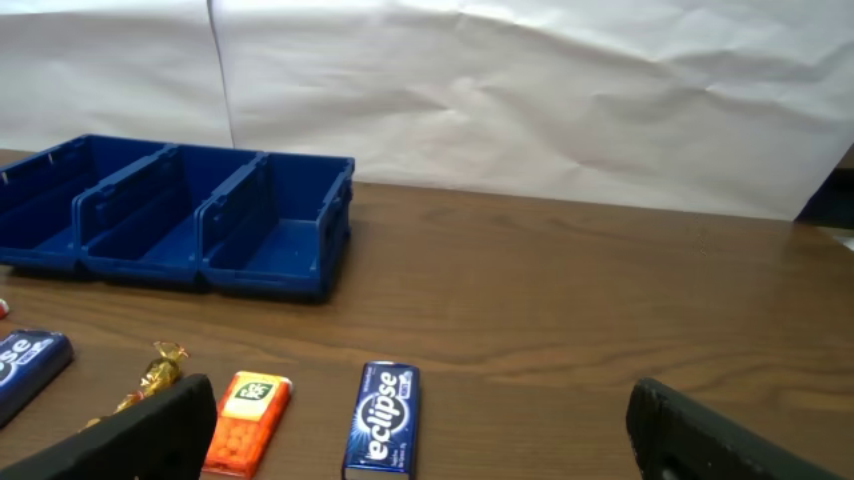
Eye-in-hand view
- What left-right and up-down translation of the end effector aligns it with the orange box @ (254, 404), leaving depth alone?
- 4.3 in to the left, 5.6 in down
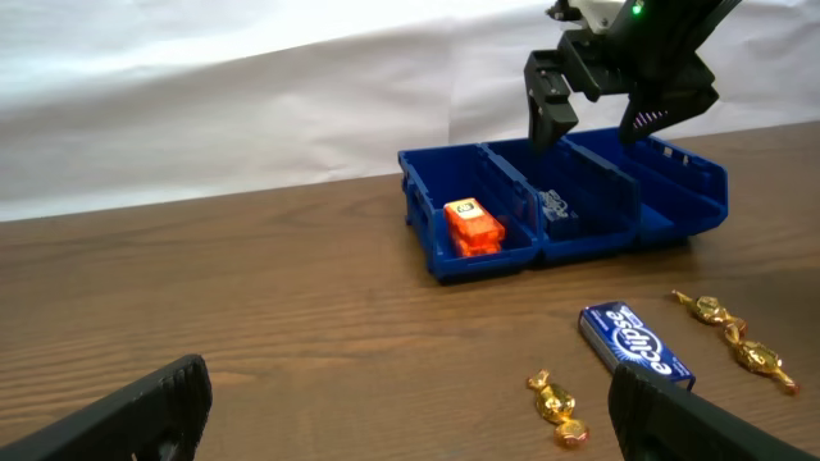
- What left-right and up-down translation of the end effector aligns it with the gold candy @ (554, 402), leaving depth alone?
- 3.6 in to the right, 5.8 in down
